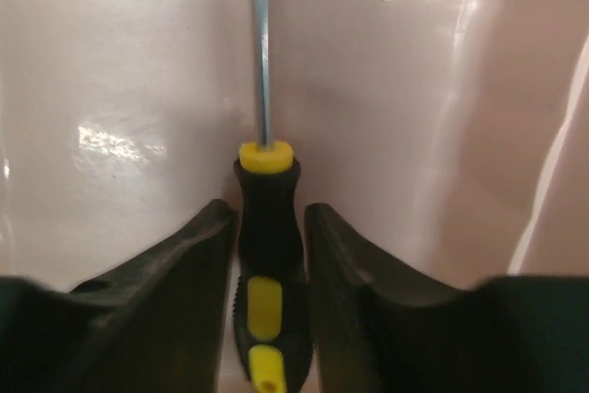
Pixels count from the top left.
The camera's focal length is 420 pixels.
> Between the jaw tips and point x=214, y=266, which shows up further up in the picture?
the jaw tips
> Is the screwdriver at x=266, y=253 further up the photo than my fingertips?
no
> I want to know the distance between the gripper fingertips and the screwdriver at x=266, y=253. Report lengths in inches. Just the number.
0.9
